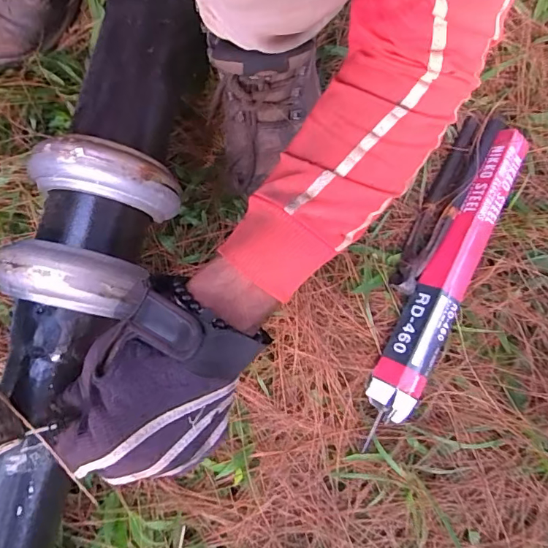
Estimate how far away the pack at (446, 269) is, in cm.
48.3
